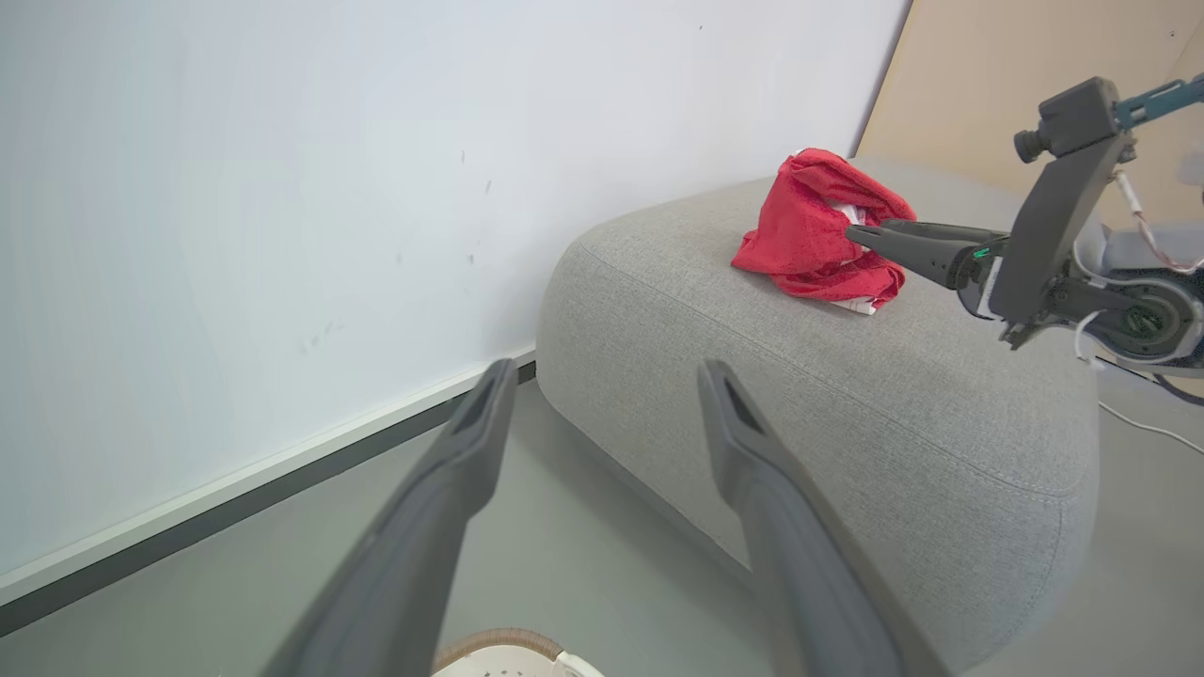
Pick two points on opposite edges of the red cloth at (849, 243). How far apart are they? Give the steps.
Physical size: about 13.9 cm
Opposite edges: (766, 200), (902, 271)
Apparent size = sqrt((902 - 766)^2 + (271 - 200)^2) = 153 px
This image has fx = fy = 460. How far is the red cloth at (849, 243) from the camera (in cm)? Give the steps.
Depth = focal length * physical size / apparent size = 460 * 13.9 / 153 = 41.8 cm
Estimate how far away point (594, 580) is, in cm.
52.9
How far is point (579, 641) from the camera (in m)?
0.475
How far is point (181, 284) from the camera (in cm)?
38.0
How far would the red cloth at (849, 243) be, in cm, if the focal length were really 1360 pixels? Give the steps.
Depth = focal length * physical size / apparent size = 1360 * 13.9 / 153 = 123.6 cm
